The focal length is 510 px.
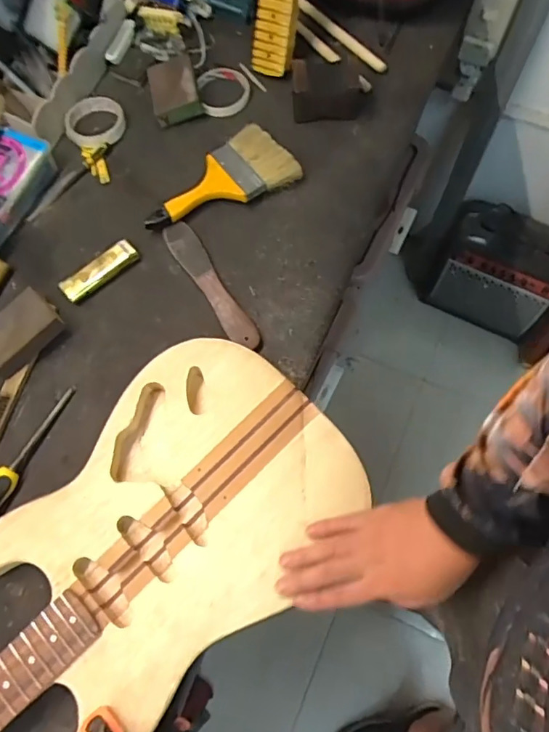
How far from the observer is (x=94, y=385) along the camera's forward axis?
648 mm

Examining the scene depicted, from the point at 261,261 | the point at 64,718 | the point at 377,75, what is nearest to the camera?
the point at 64,718

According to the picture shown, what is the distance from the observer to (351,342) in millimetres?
1439

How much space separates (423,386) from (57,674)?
1.16m

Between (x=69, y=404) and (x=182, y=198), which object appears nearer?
(x=69, y=404)

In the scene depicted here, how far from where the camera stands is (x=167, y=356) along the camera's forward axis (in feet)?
2.02

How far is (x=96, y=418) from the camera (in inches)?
24.79

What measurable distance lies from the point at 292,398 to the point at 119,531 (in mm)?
240

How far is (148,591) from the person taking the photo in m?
0.53

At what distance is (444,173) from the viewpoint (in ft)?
4.11

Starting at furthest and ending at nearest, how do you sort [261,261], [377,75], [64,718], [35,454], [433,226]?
1. [433,226]
2. [377,75]
3. [261,261]
4. [35,454]
5. [64,718]

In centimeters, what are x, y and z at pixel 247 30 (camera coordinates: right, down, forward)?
(-4.5, -54.9, 83.3)

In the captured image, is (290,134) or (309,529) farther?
(290,134)

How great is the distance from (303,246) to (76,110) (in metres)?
0.41

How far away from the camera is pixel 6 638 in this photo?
0.55 metres

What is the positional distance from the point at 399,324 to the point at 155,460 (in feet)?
3.25

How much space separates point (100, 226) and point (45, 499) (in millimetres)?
375

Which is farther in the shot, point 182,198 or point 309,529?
point 182,198

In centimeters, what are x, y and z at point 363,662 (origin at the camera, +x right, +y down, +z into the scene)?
(22.8, 76.1, 130.4)

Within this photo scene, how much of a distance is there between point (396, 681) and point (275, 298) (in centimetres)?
112.1

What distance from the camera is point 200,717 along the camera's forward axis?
1.18m

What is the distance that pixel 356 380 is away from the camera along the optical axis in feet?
4.81

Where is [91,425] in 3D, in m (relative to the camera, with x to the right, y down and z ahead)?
(-0.225, 0.074, 0.624)
